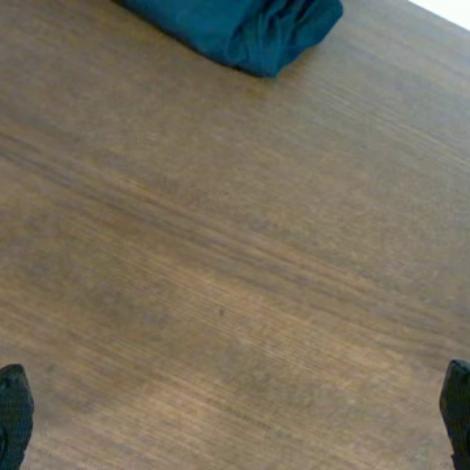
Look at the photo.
Prompt: How far is the dark blue garment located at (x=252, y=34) from the end of the gripper fingers? Answer in a sentence.
Response: From the end effector fingertips to the dark blue garment it is 26.2 cm.

